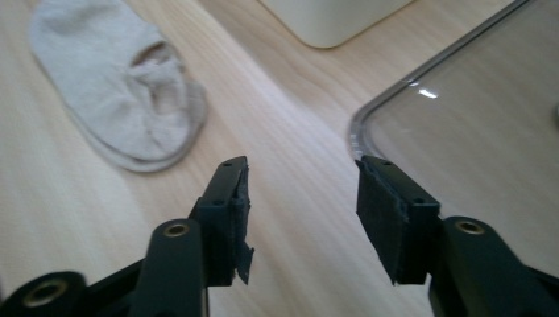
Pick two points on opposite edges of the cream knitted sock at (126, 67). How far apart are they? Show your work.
True size: about 8.9 cm
Edges: (69, 110), (165, 40)
Size in the image = sqrt((165 - 69)^2 + (110 - 40)^2) = 119 px
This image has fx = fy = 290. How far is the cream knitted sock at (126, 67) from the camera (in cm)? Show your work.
Depth = focal length * true size / size in the image = 290 * 8.9 / 119 = 21.7 cm
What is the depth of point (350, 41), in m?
0.233
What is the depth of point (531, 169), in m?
0.190
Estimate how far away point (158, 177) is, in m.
0.187
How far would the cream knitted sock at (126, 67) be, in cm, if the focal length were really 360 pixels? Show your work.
Depth = focal length * true size / size in the image = 360 * 8.9 / 119 = 26.9 cm
